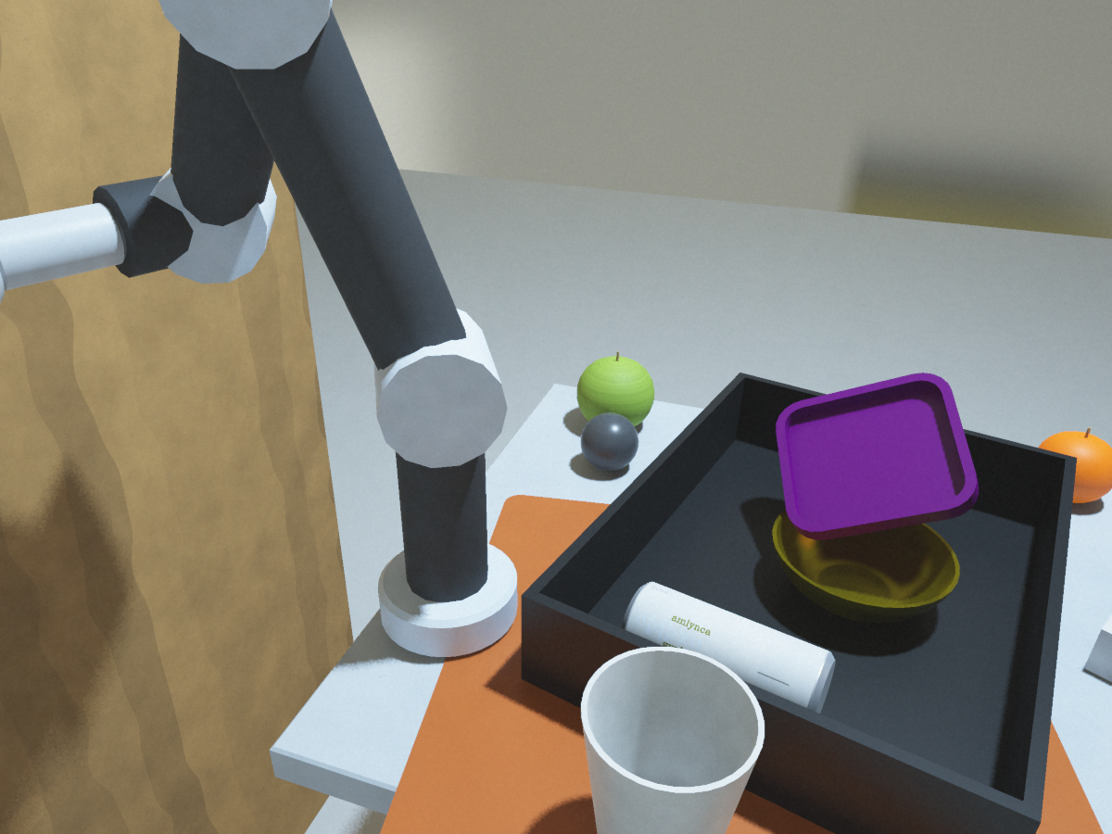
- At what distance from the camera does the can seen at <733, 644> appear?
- ~524 millimeters
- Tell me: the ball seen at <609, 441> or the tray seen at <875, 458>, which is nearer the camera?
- The tray
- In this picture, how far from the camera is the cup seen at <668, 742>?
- ~468 millimeters
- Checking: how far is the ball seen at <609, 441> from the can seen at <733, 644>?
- ~280 millimeters
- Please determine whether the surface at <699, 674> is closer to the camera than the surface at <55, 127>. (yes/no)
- Yes
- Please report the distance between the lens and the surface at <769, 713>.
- ~457 millimeters
